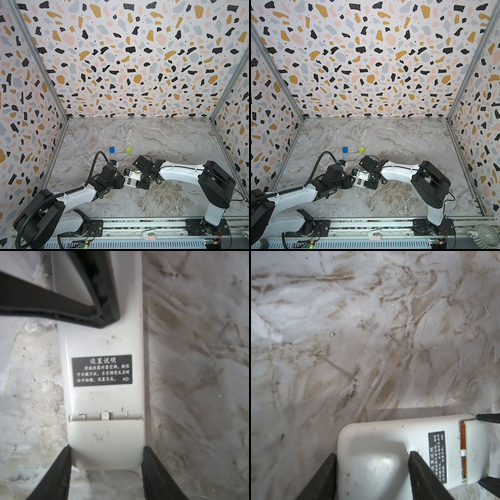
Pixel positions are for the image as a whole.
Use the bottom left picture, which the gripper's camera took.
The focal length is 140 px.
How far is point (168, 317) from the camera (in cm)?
10.3
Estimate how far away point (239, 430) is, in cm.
11.4
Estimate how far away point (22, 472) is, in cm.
11.0
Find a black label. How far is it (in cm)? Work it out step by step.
Location: (102, 371)
Endpoints: (72, 372), (131, 369)
Size in the image = √((131 − 72)² + (372 − 369)²) = 59 px
True size ≈ 3.6 cm
Depth = focal length × true size ÷ size in the image = 140 × 3.6 ÷ 59 = 8.5 cm
